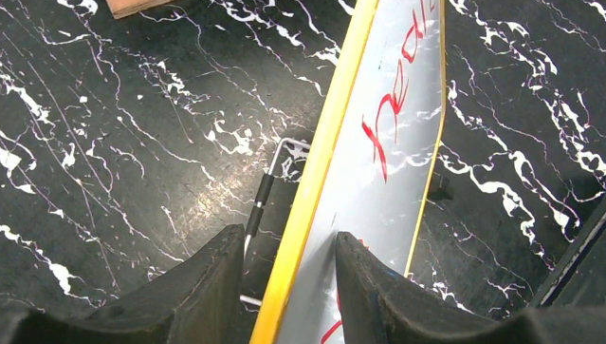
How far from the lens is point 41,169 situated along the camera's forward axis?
34.7 centimetres

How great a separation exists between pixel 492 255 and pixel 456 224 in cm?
4.9

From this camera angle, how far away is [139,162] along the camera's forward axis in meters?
0.364

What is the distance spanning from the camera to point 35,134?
351 millimetres

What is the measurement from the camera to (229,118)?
0.386 m

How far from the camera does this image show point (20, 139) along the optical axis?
1.143 feet

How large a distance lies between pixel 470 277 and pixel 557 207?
126mm

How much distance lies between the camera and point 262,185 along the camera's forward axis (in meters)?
0.380

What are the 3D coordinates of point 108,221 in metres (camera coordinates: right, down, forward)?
(-0.169, 0.043, 0.350)

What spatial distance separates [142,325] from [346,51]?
104mm

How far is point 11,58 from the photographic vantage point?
35.9 centimetres

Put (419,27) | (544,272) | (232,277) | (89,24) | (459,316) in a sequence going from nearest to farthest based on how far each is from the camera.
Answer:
(459,316) → (232,277) → (419,27) → (89,24) → (544,272)

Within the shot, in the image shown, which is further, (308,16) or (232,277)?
(308,16)

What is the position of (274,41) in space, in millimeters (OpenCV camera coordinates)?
(-28, -128, 408)

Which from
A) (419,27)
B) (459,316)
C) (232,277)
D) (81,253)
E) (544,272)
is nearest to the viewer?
(459,316)

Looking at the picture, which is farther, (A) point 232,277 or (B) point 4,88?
(B) point 4,88

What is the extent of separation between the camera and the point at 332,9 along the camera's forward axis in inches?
16.76

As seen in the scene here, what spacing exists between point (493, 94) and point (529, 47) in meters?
0.076

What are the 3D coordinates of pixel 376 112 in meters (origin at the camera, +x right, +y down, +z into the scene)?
(0.029, -0.024, 0.166)

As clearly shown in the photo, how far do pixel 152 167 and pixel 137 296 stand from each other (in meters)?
0.300

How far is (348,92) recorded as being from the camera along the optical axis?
132 mm

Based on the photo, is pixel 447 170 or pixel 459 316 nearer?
pixel 459 316

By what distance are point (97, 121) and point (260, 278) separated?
0.203 meters
